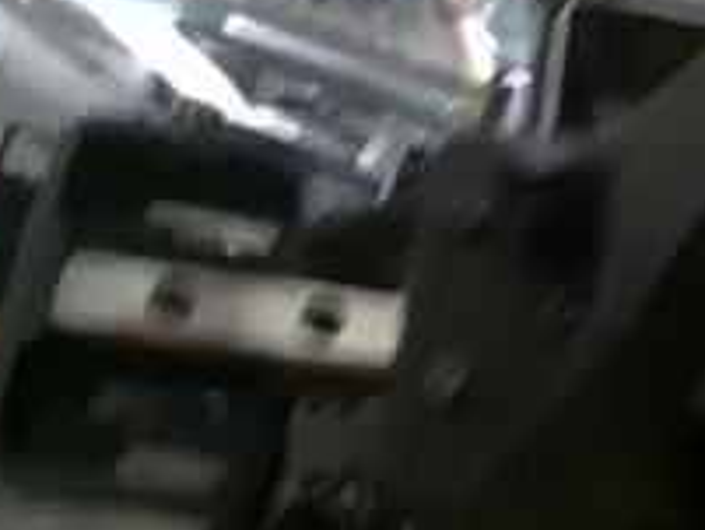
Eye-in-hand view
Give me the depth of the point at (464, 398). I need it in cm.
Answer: 15 cm
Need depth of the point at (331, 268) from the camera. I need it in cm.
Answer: 18 cm
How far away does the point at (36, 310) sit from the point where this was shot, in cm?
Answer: 17 cm
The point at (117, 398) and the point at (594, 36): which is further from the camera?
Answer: The point at (594, 36)
